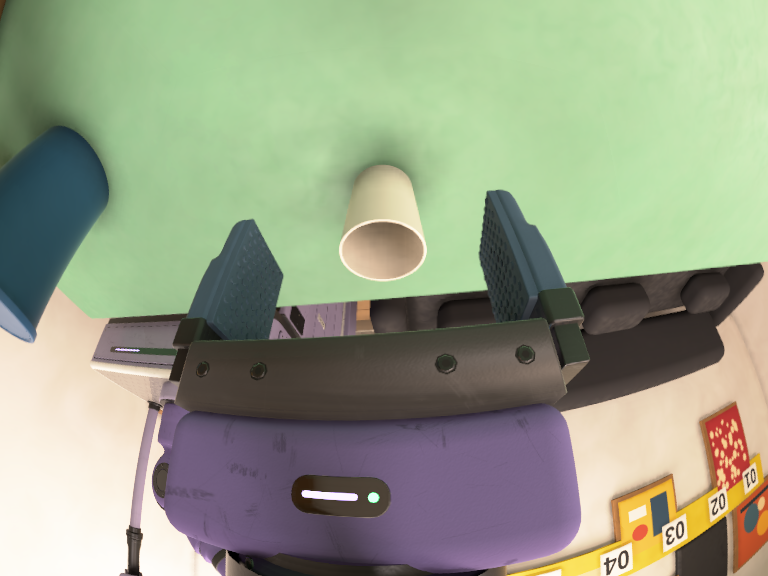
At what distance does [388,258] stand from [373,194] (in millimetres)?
64

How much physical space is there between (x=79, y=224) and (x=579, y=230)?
0.593 meters

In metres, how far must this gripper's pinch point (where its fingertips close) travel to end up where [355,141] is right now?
0.164

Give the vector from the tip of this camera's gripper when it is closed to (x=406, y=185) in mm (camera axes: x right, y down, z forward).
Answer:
(25, -68, 129)

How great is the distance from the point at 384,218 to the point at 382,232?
3.29 inches

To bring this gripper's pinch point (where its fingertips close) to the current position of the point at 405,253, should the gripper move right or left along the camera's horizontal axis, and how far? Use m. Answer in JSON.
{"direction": "right", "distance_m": 0.024}

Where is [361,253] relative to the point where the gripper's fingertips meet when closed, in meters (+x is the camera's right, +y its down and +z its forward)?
(-0.015, -0.008, 0.141)

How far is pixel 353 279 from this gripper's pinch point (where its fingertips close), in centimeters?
27.7

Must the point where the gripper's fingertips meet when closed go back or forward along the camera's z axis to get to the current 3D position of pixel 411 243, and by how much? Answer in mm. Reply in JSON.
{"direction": "forward", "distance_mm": 139}

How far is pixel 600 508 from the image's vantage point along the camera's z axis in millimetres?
1092

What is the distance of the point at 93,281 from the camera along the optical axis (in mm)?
398

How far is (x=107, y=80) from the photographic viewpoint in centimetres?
15.9

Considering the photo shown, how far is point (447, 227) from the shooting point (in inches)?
13.10

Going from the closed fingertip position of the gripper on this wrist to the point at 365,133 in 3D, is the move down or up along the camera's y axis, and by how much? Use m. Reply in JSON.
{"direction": "up", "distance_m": 0.113}

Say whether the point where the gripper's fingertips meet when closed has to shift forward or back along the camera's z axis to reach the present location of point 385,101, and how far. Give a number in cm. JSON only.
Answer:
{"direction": "forward", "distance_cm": 9.2}

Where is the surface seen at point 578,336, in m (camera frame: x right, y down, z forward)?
(0.051, 0.013, 0.068)

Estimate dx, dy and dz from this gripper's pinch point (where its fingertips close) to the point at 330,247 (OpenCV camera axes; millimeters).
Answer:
(-58, -26, 227)

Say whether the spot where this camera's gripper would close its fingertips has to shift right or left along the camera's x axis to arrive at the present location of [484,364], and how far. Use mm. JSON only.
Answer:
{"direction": "right", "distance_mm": 27}

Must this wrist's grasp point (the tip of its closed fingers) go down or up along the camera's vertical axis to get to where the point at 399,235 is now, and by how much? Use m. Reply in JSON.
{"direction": "up", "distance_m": 0.027}

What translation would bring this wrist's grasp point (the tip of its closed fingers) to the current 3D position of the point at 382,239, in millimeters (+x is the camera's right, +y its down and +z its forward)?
(4, -24, 160)
